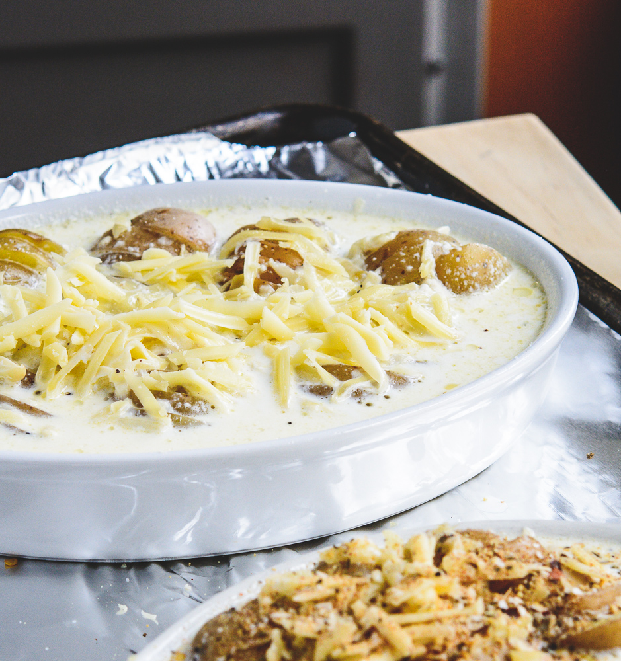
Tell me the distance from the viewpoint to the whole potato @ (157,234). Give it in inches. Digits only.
21.5

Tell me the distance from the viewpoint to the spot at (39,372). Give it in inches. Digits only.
18.0

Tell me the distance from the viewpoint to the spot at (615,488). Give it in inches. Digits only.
17.9

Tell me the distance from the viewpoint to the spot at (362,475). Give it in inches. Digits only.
16.5

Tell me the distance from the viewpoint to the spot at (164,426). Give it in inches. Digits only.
16.9

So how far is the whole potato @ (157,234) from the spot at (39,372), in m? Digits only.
0.114

